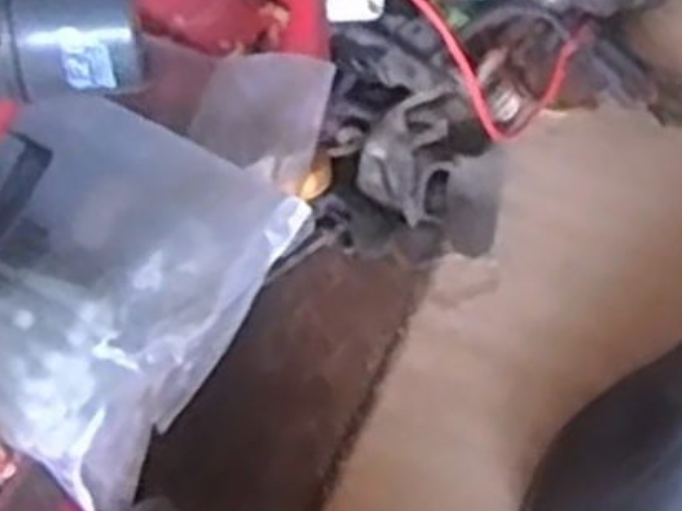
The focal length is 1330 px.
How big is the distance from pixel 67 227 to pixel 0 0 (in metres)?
0.25

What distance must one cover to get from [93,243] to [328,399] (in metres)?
0.22

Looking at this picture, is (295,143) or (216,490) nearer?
(295,143)

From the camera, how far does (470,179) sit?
858 mm

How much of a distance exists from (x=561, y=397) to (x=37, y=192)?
0.33 m

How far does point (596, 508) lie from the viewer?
0.72 m

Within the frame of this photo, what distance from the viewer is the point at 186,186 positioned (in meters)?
0.62

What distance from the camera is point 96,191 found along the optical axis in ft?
2.09

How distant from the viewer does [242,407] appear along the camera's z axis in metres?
0.80

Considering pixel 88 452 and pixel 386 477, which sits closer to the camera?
pixel 88 452

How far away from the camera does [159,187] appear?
0.63 meters

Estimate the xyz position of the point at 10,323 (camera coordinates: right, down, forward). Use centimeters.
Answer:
(-14.9, 3.0, 62.2)

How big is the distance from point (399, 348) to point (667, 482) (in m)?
0.19

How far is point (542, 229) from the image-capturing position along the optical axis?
2.804 ft

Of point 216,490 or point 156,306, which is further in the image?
point 216,490

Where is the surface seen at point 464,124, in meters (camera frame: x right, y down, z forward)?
(0.082, -0.087, 0.874)

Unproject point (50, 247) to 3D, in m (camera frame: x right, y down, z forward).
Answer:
(-0.135, -0.004, 0.635)

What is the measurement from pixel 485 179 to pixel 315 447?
209 millimetres

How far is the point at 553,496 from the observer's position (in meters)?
0.74

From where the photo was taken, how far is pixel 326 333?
2.701ft

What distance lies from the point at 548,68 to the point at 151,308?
1.377 feet
